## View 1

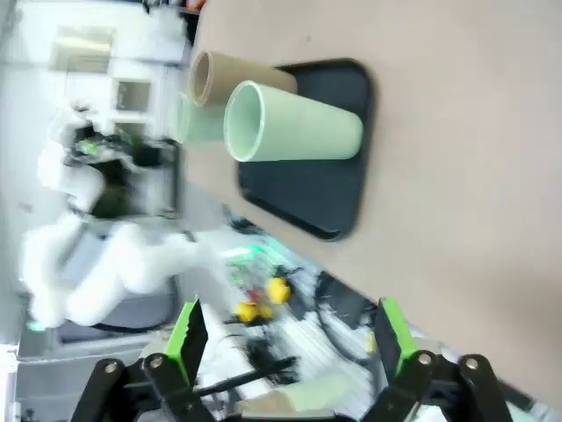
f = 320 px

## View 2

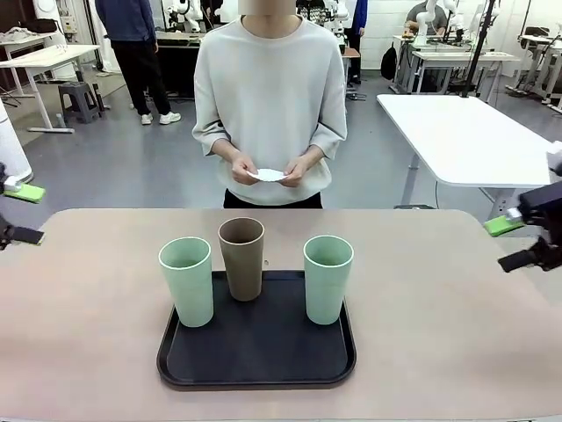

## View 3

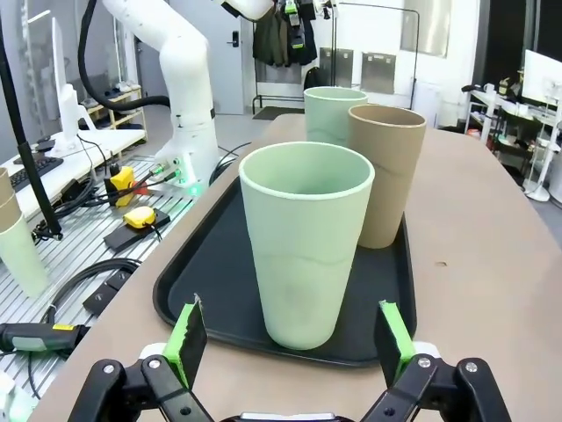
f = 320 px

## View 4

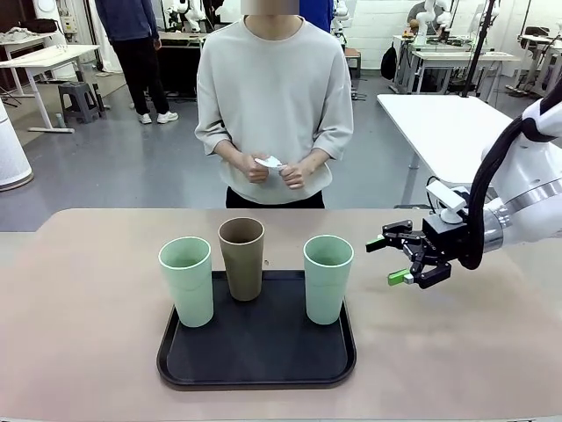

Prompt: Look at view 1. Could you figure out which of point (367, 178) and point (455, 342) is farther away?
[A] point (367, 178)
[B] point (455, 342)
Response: A

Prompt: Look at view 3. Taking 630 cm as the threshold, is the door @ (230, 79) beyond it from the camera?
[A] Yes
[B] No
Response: B

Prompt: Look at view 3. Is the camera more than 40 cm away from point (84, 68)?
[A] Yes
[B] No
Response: A

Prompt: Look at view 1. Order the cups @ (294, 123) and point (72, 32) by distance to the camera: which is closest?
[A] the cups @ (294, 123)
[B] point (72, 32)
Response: A

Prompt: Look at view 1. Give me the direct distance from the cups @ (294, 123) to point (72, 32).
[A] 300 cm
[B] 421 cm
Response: B

